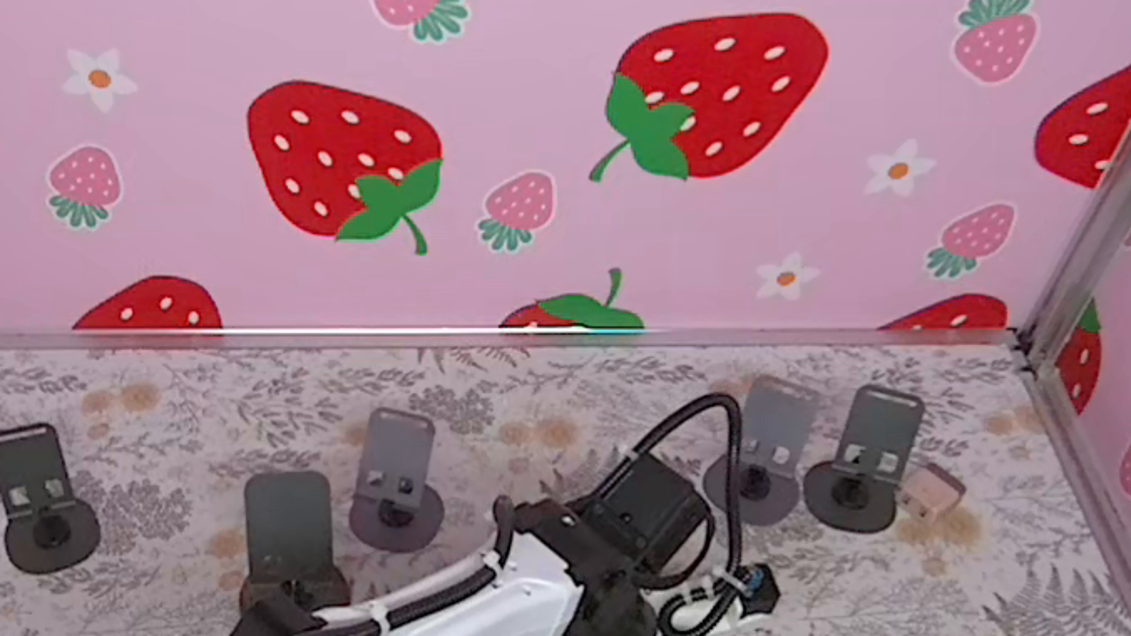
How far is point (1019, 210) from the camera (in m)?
1.159
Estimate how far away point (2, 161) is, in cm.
111.5
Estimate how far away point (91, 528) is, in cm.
109.7
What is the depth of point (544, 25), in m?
1.016
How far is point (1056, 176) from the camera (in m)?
1.135
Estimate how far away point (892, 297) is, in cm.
125.1
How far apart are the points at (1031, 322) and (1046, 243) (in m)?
0.105
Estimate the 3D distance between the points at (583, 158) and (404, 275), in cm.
21.4
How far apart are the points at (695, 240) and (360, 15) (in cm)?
39.2
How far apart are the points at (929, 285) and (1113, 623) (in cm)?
37.9
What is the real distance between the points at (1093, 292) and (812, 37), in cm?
42.0
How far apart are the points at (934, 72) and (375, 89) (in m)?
0.484
